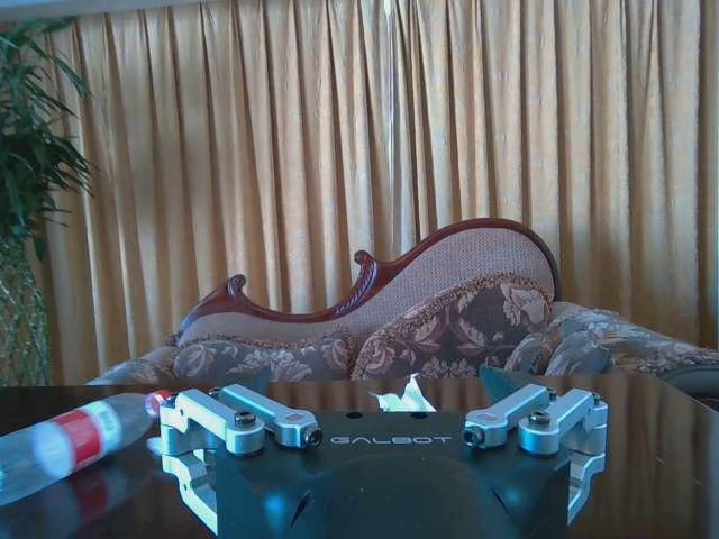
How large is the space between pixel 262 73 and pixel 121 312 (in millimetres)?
1593

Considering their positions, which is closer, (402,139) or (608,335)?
(608,335)

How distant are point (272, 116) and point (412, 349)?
154.5cm

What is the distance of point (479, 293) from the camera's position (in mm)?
1587

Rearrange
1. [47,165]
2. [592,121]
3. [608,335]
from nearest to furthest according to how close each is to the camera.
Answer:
1. [608,335]
2. [47,165]
3. [592,121]

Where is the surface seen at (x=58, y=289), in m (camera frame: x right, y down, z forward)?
(-1.748, 0.099, 2.572)

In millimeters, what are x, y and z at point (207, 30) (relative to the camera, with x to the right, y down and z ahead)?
(-809, -1328, 2391)

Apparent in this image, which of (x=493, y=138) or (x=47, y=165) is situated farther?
(x=493, y=138)

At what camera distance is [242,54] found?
2391mm

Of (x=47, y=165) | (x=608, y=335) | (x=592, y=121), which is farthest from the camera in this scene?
(x=592, y=121)

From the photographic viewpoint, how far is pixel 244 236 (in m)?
2.470

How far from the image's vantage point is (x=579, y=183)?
2.317 m

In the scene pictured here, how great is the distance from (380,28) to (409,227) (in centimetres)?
106.3

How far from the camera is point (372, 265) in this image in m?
1.909

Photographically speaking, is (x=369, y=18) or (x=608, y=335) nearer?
(x=608, y=335)

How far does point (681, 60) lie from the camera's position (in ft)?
7.296

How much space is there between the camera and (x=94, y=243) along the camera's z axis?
2.537 m

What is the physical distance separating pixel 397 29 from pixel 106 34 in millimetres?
1619

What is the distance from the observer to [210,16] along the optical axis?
2.383 m

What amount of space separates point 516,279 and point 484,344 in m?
0.267

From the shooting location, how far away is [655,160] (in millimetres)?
2284

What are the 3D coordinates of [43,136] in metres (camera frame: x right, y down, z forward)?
(-1.389, -0.607, 1.939)

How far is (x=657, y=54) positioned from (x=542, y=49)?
1.911ft
